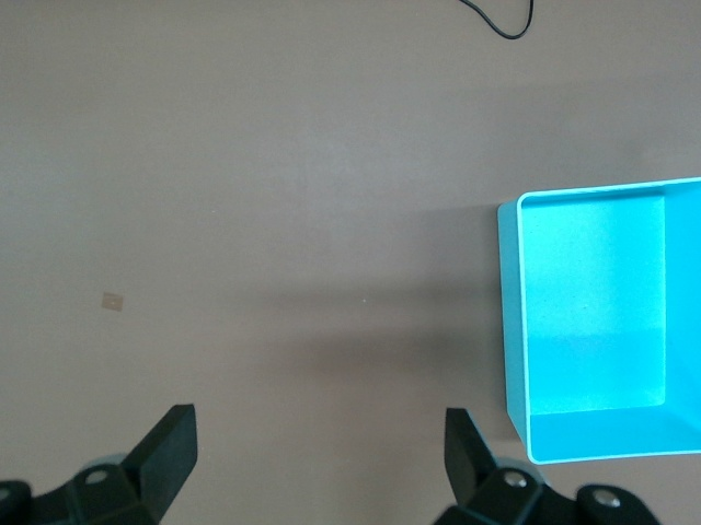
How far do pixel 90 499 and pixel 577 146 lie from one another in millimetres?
611

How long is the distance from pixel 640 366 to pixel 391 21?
1.874 ft

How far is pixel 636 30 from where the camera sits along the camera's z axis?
1.748 ft

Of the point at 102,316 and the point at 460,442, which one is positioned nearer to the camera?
the point at 460,442

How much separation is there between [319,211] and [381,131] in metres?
0.13

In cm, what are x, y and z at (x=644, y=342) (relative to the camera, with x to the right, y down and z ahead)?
(39.9, 10.8, 57.5)

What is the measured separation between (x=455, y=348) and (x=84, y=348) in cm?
51.7

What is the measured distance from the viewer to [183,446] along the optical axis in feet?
0.46

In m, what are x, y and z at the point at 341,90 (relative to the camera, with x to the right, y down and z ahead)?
(-0.016, -0.226, 0.548)

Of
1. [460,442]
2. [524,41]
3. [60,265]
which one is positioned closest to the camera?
[460,442]

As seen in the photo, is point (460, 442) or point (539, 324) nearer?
point (460, 442)

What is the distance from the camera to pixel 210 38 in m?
0.54

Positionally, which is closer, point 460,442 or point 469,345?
point 460,442

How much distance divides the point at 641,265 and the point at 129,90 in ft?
2.36

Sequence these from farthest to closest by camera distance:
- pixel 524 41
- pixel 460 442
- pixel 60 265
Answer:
pixel 60 265 > pixel 524 41 > pixel 460 442

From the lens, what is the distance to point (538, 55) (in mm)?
538

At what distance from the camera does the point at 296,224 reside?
567 millimetres

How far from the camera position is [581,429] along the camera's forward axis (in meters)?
0.55

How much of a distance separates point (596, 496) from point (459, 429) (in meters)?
0.04

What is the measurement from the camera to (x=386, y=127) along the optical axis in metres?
0.55

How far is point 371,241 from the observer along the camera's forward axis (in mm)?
567

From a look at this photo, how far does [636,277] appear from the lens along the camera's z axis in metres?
0.57

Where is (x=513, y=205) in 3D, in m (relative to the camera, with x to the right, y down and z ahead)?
(0.184, -0.068, 0.487)
